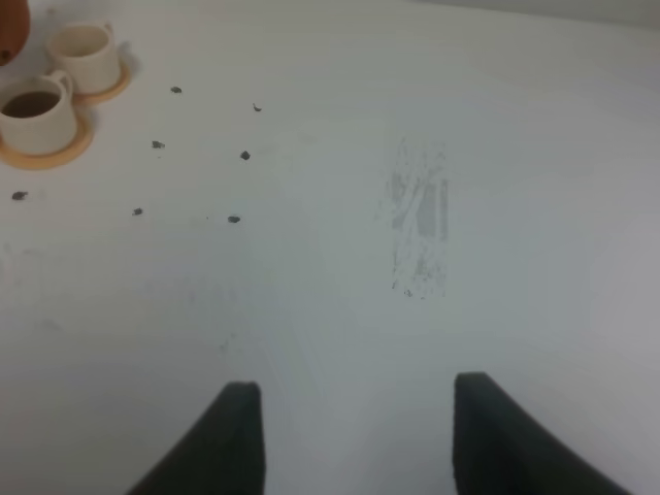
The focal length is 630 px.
is the spot at x=173, y=70 more distant from the lens than the spot at x=109, y=315
(yes/no)
yes
Please verify whether the lens is less than 21 centimetres from the spot at x=59, y=209. (yes/no)
no
What's the length of the vector from the spot at x=109, y=315 to the spot at x=608, y=197? I need it in centimeters.
roughly 37.4 centimetres
Is the spot at x=295, y=95 nearer than 40 centimetres to the camera or not? (yes/no)
no
The spot at x=173, y=70 and the spot at x=262, y=284: distance? I need it in centimeters.
Close to 24.7 centimetres.
